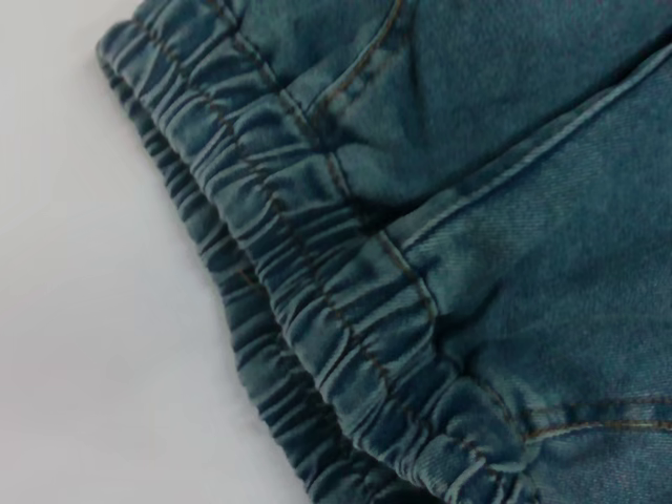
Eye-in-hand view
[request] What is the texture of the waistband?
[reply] Gathered and wrinkled
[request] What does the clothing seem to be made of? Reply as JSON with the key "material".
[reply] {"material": "denim"}
[request] In three-dimensional space, how far apart are the puckered waist at (316, 315) and the point at (92, 269)? Measure in cm.
[reply] 8.7 cm
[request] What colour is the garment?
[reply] Faded blue
[request] How far into the scene is the point at (319, 366), counting from the camera? Measure in cm.
[reply] 20.4 cm
[request] distance from camera to the puckered waist at (316, 315)? Measure in cm.
[reply] 20.9 cm
[request] Please report the distance between the lens and the point at (212, 228). Measure in cm.
[reply] 23.0 cm
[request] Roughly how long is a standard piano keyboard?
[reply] A standard 88-key piano keyboard is about 1.2 metres long.
